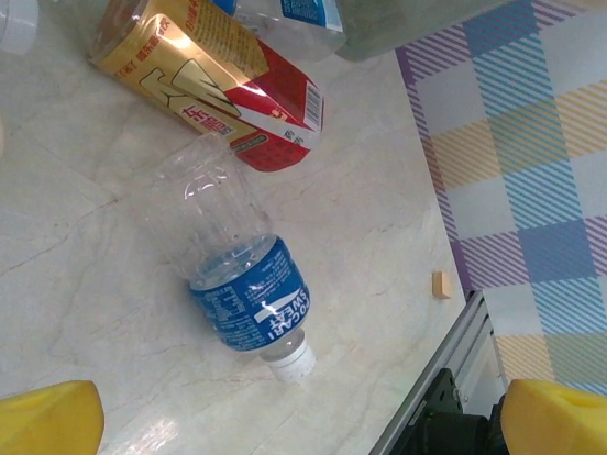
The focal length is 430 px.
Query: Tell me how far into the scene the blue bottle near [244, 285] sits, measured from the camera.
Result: 9 inches
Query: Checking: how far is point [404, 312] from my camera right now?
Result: 19 inches
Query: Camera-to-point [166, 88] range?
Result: 9 inches
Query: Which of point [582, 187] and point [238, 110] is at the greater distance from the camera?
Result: point [582, 187]
